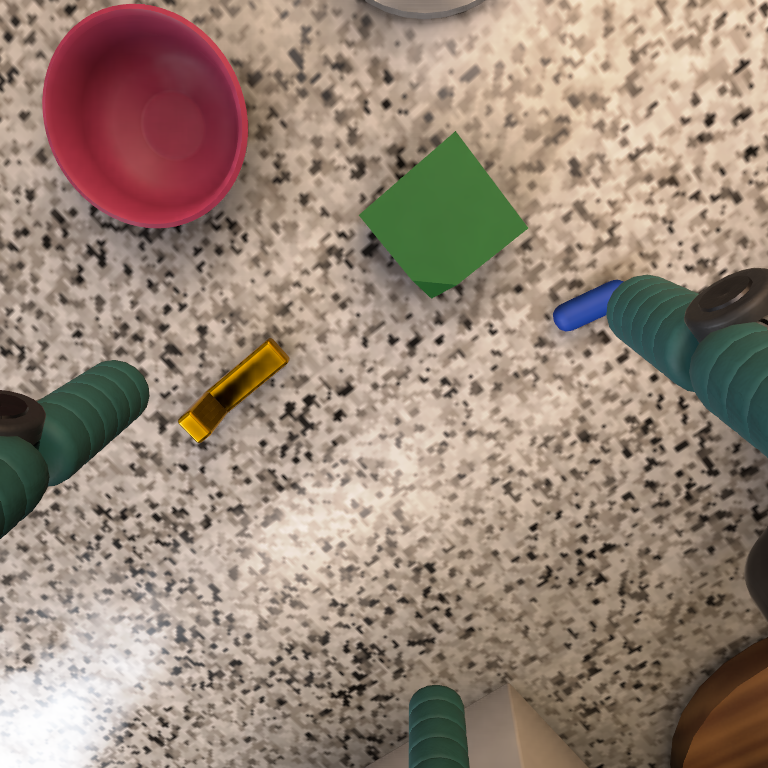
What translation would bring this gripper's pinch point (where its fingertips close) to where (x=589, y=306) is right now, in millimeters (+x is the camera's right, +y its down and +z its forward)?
(95, -62, 144)

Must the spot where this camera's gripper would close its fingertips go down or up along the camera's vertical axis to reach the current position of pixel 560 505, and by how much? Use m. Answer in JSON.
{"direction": "down", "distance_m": 0.042}

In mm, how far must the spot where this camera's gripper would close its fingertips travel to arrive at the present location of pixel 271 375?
183

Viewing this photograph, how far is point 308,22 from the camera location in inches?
11.37

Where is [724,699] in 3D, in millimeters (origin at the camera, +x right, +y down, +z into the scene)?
(193, 179, 368)

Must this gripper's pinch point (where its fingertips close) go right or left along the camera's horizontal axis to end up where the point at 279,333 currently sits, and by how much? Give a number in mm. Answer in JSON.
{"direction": "left", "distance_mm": 57}

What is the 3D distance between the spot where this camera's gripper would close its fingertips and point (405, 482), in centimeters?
19.6

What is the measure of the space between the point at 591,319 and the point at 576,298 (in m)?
0.012

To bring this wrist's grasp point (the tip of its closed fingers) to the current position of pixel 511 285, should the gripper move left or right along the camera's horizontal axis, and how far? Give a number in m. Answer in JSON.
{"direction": "right", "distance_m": 0.060}

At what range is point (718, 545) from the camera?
0.361m

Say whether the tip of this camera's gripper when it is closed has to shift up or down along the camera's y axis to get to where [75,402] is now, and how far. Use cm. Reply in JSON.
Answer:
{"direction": "up", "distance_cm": 2.2}

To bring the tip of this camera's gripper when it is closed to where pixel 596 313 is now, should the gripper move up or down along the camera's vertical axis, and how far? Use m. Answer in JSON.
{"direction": "up", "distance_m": 0.059}

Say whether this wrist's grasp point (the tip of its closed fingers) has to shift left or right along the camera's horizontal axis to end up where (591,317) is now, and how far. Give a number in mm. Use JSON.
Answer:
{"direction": "right", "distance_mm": 97}

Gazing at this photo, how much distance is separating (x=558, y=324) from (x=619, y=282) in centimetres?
3.4

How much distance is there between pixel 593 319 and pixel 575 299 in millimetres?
13

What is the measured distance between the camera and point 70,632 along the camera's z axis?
0.405m

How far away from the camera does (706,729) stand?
14.77 inches

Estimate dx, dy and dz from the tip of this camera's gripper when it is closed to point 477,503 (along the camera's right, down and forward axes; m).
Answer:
(0.049, 0.041, 0.196)

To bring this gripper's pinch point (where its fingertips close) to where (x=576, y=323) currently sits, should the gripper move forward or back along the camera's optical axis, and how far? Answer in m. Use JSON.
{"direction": "forward", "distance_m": 0.147}

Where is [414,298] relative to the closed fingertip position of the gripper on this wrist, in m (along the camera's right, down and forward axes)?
(0.013, -0.068, 0.161)
